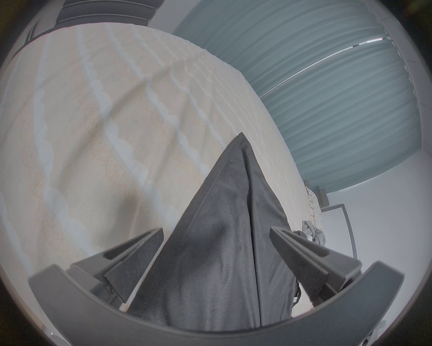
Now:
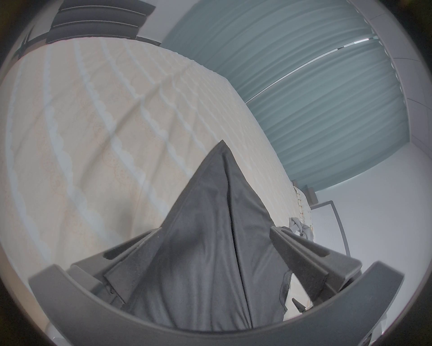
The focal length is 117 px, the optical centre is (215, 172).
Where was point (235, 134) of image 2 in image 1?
[252, 127]
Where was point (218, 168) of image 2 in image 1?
[238, 165]
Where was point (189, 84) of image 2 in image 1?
[203, 71]
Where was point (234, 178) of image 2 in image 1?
[255, 177]
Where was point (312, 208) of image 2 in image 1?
[322, 210]
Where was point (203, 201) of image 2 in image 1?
[222, 206]
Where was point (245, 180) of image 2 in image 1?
[265, 180]
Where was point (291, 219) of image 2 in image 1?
[304, 222]
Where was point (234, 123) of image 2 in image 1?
[250, 116]
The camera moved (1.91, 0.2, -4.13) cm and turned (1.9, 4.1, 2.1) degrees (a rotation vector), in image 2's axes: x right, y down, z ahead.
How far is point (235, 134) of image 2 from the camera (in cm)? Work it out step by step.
In image 1: (252, 127)
Lens distortion: small
Corrected for the turn = (252, 127) rotated by (-1.9, -4.1, -2.1) degrees = (241, 131)
Disparity in x = 241 - 235 = 6 px, too small to triangulate
Depth ≈ 43.8 cm
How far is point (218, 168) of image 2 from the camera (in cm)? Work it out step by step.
In image 1: (238, 165)
Lens distortion: small
Corrected for the turn = (238, 165) rotated by (-1.9, -4.1, -2.1) degrees = (229, 168)
Disparity in x = 229 - 218 = 11 px
Pixels from centre = 229 - 215 = 14 px
Depth = (focal length × move right - pixels from centre × move ahead) / disparity = (117 × 1.91 - 14 × (-4.13)) / 11 = (223.47 - (-57.82)) / 11 = 281.29 / 11 = 25.6 cm
